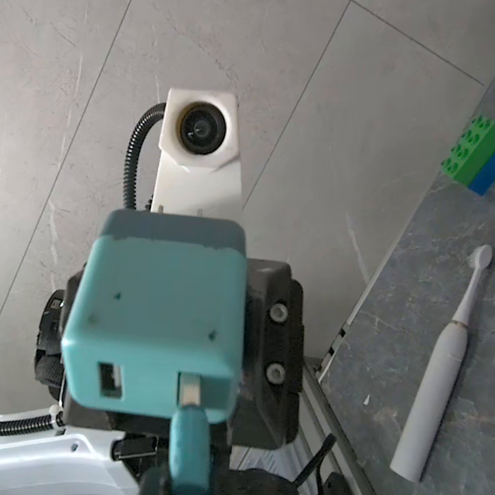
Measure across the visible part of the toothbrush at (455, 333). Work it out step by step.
Physical size ≈ 21.1 cm
Opposite edges: (402, 477), (489, 246)
Size in the image = √((489 - 402)² + (477 - 246)²) = 247 px
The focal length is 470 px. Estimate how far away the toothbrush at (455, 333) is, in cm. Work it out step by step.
Distance from the camera = focal length × physical size / size in the image = 470 × 21.1 / 247 = 40.1 cm
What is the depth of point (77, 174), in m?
0.65
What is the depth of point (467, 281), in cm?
45.9
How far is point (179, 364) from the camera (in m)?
0.10
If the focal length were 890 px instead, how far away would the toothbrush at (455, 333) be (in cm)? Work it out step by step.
Distance from the camera = focal length × physical size / size in the image = 890 × 21.1 / 247 = 76.0 cm
